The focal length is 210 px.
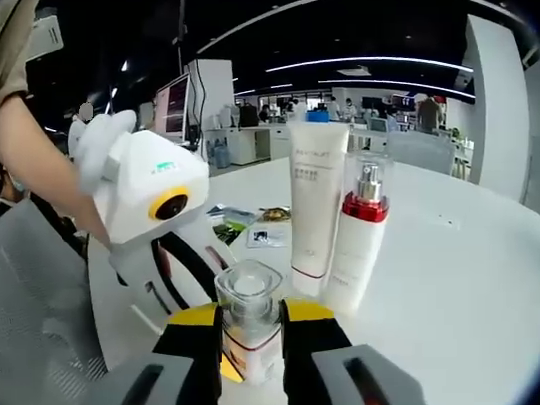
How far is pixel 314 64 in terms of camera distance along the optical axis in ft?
13.720

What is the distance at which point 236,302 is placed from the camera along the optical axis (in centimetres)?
9.1

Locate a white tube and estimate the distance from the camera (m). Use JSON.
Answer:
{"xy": [312, 205], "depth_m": 0.189}

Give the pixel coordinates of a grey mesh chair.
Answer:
[24, 310]

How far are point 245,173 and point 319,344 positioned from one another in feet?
2.288

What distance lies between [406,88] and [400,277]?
17.504 ft

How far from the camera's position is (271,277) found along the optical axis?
0.100 m

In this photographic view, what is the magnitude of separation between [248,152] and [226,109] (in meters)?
0.962

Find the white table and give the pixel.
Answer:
(454, 290)

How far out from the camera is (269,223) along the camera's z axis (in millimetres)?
391

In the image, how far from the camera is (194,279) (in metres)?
0.254

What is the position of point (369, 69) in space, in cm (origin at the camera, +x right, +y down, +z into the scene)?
(244.1, -317.0, 388.5)

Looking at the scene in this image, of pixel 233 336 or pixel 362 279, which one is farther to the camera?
pixel 362 279

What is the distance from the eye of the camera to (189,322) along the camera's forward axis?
3.09 inches

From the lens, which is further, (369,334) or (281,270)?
(281,270)

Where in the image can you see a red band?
[365, 208]

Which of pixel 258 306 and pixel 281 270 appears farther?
pixel 281 270

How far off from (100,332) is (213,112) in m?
4.314

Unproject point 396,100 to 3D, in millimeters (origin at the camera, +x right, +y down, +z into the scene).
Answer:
(2810, -2230, 3608)

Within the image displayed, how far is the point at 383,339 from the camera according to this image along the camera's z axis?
0.156 meters

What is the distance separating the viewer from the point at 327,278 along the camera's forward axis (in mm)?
214
